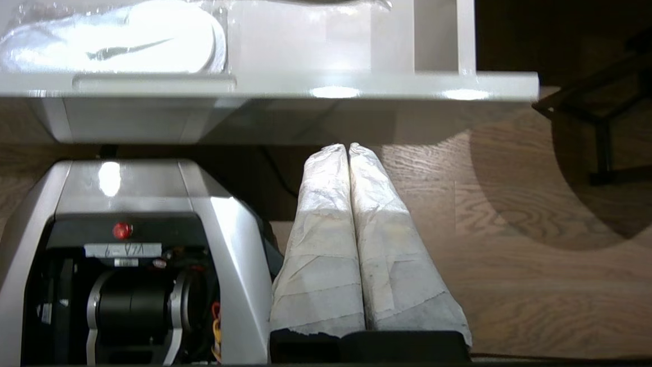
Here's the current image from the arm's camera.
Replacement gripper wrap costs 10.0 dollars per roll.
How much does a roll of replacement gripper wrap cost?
A roll of replacement gripper wrap costs 10.0 dollars.
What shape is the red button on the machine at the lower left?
Round
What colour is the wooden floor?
The wooden floor is brown.
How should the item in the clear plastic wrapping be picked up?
Grip it gently but firmly through the plastic, since the loose wrapping could slip or tear.
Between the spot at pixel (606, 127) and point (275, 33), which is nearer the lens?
Point (275, 33)
